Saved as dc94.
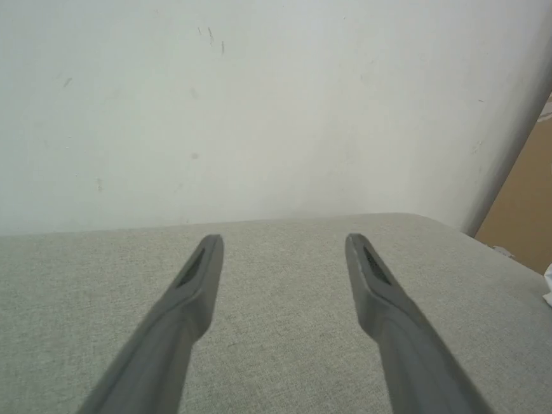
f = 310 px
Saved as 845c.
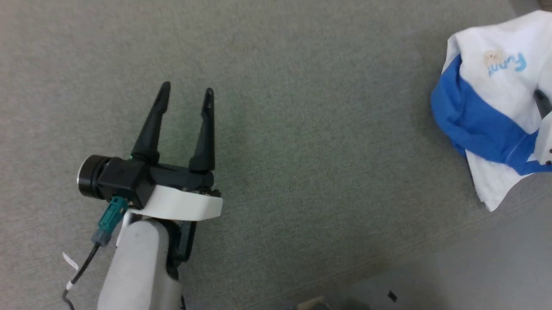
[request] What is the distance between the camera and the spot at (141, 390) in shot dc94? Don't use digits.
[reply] Fifty-six millimetres.
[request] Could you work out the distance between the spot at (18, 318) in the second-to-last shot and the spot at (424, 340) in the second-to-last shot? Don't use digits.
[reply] Two hundred sixty-two millimetres.
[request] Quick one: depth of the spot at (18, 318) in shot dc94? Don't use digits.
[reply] Two hundred nineteen millimetres.
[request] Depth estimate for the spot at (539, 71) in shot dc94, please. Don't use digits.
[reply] Seven hundred eighty-six millimetres.
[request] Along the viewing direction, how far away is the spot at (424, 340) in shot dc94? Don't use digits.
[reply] Sixty-two millimetres.
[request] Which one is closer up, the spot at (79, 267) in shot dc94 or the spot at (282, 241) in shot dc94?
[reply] The spot at (79, 267) in shot dc94.
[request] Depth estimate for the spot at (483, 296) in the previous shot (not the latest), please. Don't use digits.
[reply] Three hundred seven millimetres.
